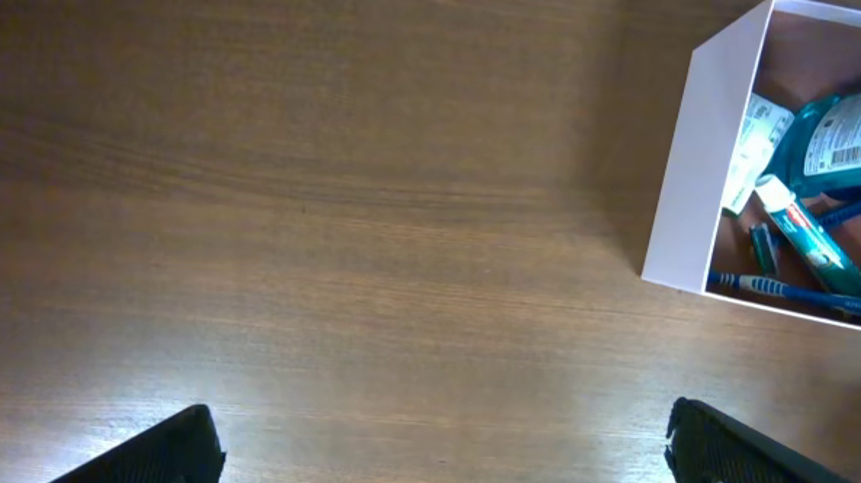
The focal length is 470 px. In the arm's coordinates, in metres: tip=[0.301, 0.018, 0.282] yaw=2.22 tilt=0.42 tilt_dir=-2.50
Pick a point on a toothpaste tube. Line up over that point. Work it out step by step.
Toothpaste tube: pixel (837, 273)
Going straight down, the gripper lands at: (448, 290)
Gap right in the image ≈ 0.300 m
Gap up in the image ≈ 0.017 m
Image right, in the arm's axes = (cos(yaw), sin(yaw)) = (cos(2.22), sin(2.22)) = (-0.605, 0.797)
Image up, in the arm's axes = (-sin(yaw), cos(yaw)) = (-0.797, -0.605)
Move = gap right · image right + gap up · image up = 0.300 · (-0.605, 0.797) + 0.017 · (-0.797, -0.605) = (-0.195, 0.229) m
New position = tip + move = (0.301, 0.018) + (-0.195, 0.229) = (0.106, 0.247) m
Length of the move = √((-0.195)² + 0.229²) = 0.301 m
Already lined up (within 0.02 m)? 0.301 ≥ 0.02, so no
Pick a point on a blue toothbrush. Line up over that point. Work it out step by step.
Blue toothbrush: pixel (754, 283)
Going straight down, the gripper lands at: (448, 290)
Gap right in the image ≈ 0.248 m
Gap up in the image ≈ 0.008 m
Image right, in the arm's axes = (cos(yaw), sin(yaw)) = (cos(2.22), sin(2.22)) = (-0.605, 0.797)
Image up, in the arm's axes = (-sin(yaw), cos(yaw)) = (-0.797, -0.605)
Move = gap right · image right + gap up · image up = 0.248 · (-0.605, 0.797) + 0.008 · (-0.797, -0.605) = (-0.156, 0.193) m
New position = tip + move = (0.301, 0.018) + (-0.156, 0.193) = (0.145, 0.211) m
Length of the move = √((-0.156)² + 0.193²) = 0.248 m
Already lined up (within 0.02 m)? 0.248 ≥ 0.02, so no
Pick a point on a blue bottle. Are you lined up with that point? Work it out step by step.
Blue bottle: pixel (844, 154)
Going straight down, the gripper lands at: (448, 290)
Gap right in the image ≈ 0.263 m
Gap up in the image ≈ 0.100 m
Image right, in the arm's axes = (cos(yaw), sin(yaw)) = (cos(2.22), sin(2.22)) = (-0.605, 0.797)
Image up, in the arm's axes = (-sin(yaw), cos(yaw)) = (-0.797, -0.605)
Move = gap right · image right + gap up · image up = 0.263 · (-0.605, 0.797) + 0.100 · (-0.797, -0.605) = (-0.239, 0.149) m
New position = tip + move = (0.301, 0.018) + (-0.239, 0.149) = (0.062, 0.167) m
Length of the move = √((-0.239)² + 0.149²) = 0.282 m
Lined up (within 0.02 m)? 0.282 ≥ 0.02, so no
